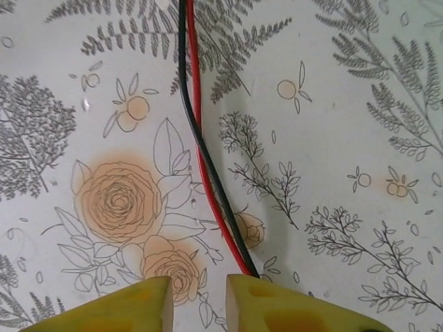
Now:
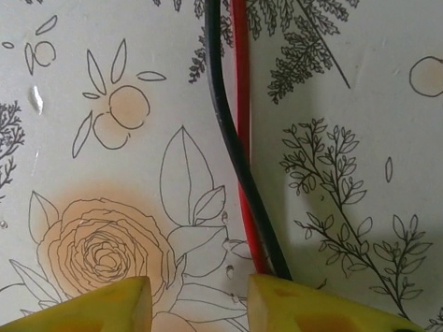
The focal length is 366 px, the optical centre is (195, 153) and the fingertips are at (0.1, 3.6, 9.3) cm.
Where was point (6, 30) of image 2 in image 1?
[72, 68]
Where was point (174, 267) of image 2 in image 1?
[160, 203]
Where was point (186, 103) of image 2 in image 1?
[168, 105]
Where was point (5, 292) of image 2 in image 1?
[48, 231]
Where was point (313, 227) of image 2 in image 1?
[238, 171]
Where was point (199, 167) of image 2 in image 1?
[175, 140]
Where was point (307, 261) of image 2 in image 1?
[236, 193]
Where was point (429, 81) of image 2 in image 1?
[286, 91]
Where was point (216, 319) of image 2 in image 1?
[185, 237]
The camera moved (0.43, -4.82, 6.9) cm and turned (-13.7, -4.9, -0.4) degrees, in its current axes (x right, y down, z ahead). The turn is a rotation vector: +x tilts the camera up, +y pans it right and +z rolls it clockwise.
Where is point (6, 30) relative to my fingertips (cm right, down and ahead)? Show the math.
Same point in image 1: (72, 68)
Lens distortion: small
Corrected for the turn = (72, 68) rotated by (13.7, 4.9, 0.4) degrees = (98, -29)
Parallax in x = 98 - 6 = 92 px
Pixels from centre = 98 - 195 = -97 px
Depth = (focal length · move right - pixels from centre · move ahead) / parallax = (366 · 0.43 - (-97) · 6.9) / 92 = (157.38 - (-669.3)) / 92 = 826.68 / 92 = 9.0 cm
Right of the camera = (x - centre x) · depth / focal length = (6 - 195) · 9.0 / 366 = -4.6 cm
Down from the camera = (y - centre y) · depth / focal length = (30 - 153) · 9.0 / 366 = -3.0 cm
Offset = (right, down, depth) - fingertips = (-4.6, -3.0, 9.0) - (0.1, 3.6, 9.3) = (-4.7, -6.6, -0.3) cm
If I closed now, would that point be between the fingertips? no
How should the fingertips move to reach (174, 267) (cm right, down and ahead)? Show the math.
Same point in image 1: (160, 203)
Lens distortion: small
Corrected for the turn = (160, 203) rotated by (13.7, 4.9, 0.4) degrees = (192, 115)
Parallax in y = 115 - 267 = -152 px
Pixels from centre = 115 - 153 = -38 px
Depth = (focal length · move down - pixels from centre · move ahead) / parallax = (366 · (-4.82) - (-38) · 6.9) / (-152) = (-1764.12 - (-262.2)) / (-152) = -1501.92 / (-152) = 9.9 cm
Right of the camera = (x - centre x) · depth / focal length = (174 - 195) · 9.9 / 366 = -0.6 cm
Down from the camera = (y - centre y) · depth / focal length = (267 - 153) · 9.9 / 366 = 3.1 cm
Offset = (right, down, depth) - fingertips = (-0.6, 3.1, 9.9) - (0.1, 3.6, 9.3) = (-0.7, -0.5, 0.6) cm
If I closed now, would that point be between the fingertips? maybe
